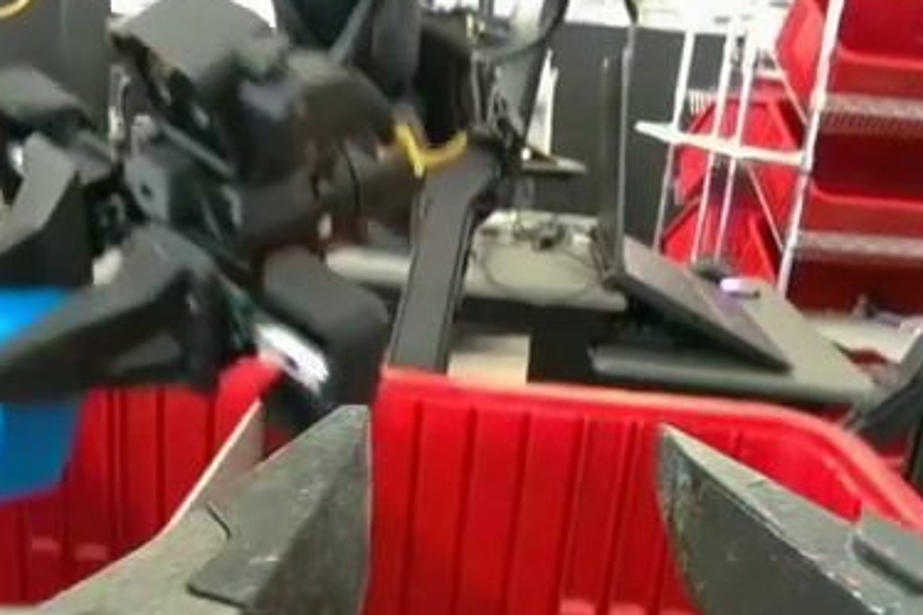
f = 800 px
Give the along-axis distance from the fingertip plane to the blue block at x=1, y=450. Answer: 0.125m
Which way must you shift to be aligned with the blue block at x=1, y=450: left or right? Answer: Left
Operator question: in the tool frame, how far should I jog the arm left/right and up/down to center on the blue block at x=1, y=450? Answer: 0.148m left, 0.076m down
